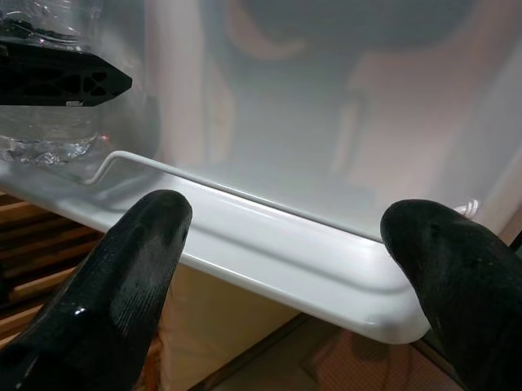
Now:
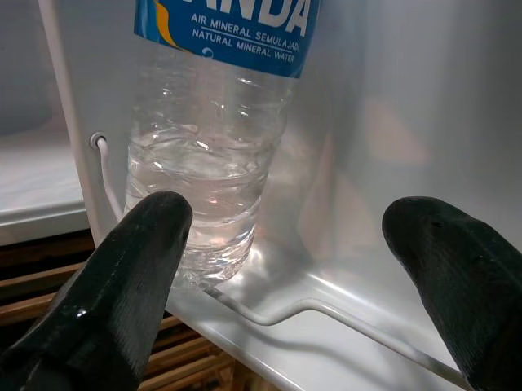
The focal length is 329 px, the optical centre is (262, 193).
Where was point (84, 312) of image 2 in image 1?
on the gripper
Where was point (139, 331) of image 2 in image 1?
on the gripper
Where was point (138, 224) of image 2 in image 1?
on the gripper
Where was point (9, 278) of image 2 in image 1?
out of view
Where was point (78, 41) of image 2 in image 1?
out of view
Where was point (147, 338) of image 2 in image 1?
on the gripper
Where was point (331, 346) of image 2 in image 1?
hidden
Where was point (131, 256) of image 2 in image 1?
on the gripper
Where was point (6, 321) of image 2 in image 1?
out of view
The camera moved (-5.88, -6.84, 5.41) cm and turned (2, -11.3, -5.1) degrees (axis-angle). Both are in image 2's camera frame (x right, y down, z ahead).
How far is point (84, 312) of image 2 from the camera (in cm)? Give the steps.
Same point in image 1: it moves with the camera, so can't triangulate
Depth: about 5.4 cm
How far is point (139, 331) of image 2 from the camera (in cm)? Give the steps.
Same point in image 1: it moves with the camera, so can't triangulate
Depth: about 6.7 cm
